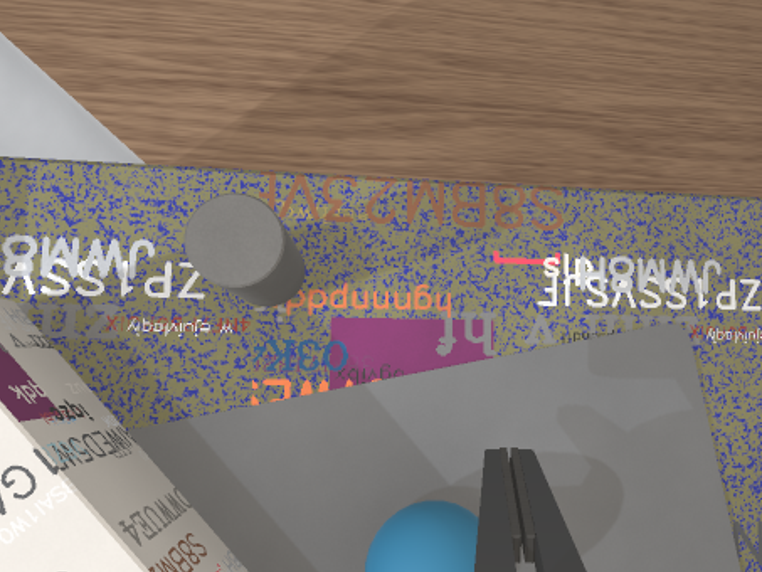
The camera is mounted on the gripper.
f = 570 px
What forward advance puts the fingertips level with the cylinder at <244, 249>? Reply in plain English. About 41 mm, forward only.
Compute the distance along the gripper's forward axis from the finger tips to pixel <150, 520>. Reply in plain English. About 29 mm.
Robot, how far up or down in your own frame do you need to shift to line up with the cylinder at <244, 249>? Reply in plain English. 39 mm up in the tool frame.
Does the extended centerline of the gripper come within 51 mm of pixel <150, 520>? Reply YES or NO. NO
side-to-side offset of the cylinder at <244, 249> from fingertips
Reply in plain English. From here, 68 mm to the left.
